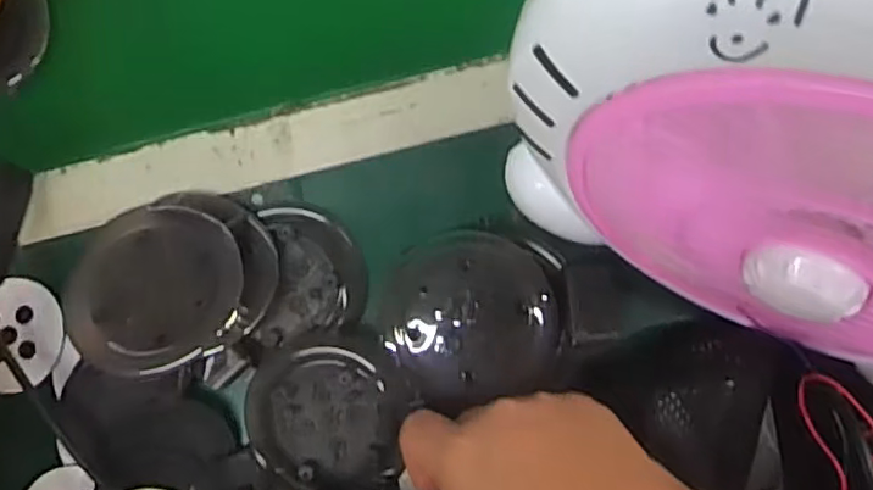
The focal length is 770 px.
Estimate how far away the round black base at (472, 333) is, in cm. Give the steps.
Endpoints: (379, 320), (565, 320)
Real size ≈ 9.8 cm
Size in the image = 565 − 379 = 186 px
Depth = focal length × real size / size in the image = 770 × 9.8 / 186 = 40.6 cm
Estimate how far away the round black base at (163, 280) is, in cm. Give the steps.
Endpoints: (64, 290), (242, 290)
Real size ≈ 9.0 cm
Size in the image = 242 − 64 = 178 px
Depth = focal length × real size / size in the image = 770 × 9.0 / 178 = 38.9 cm
